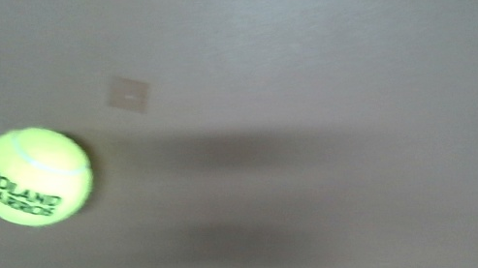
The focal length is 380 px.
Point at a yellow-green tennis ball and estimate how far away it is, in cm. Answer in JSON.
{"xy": [33, 174], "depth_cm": 23.6}
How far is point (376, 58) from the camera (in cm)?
27.8
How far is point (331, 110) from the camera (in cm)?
28.7
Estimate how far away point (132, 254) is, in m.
0.313
